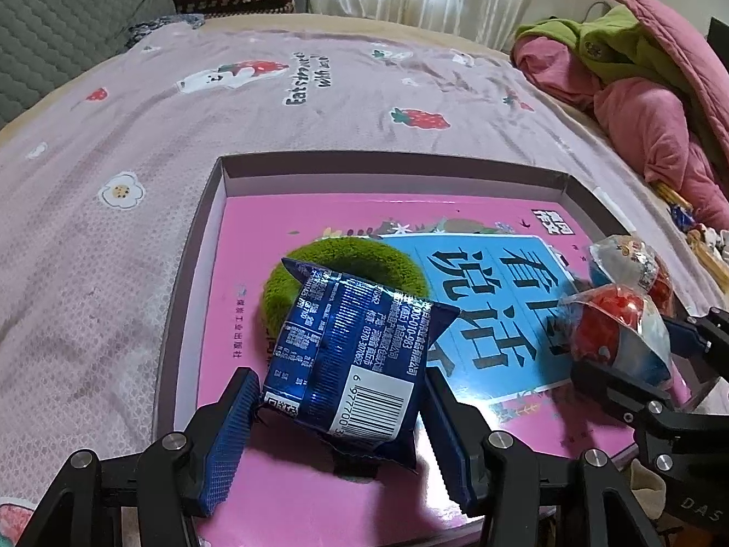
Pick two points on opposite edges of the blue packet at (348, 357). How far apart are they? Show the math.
Real size ≈ 5.1 cm
Opposite edges: (326, 437), (371, 282)
Apparent size = √((371 − 326)² + (437 − 282)²) = 161 px
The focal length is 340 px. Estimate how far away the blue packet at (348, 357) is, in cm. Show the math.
Depth = focal length × real size ÷ apparent size = 340 × 5.1 ÷ 161 = 10.8 cm
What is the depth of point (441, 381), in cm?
10.1
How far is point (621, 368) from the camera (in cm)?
11.3
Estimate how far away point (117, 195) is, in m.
0.200
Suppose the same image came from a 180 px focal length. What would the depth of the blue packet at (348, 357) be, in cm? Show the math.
Depth = focal length × real size ÷ apparent size = 180 × 5.1 ÷ 161 = 5.7 cm
